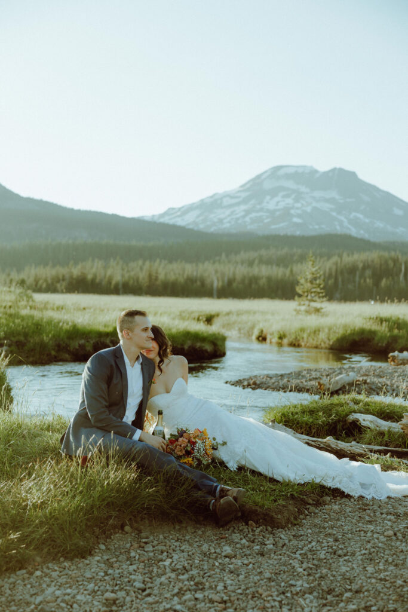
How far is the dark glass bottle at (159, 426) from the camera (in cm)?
683.6
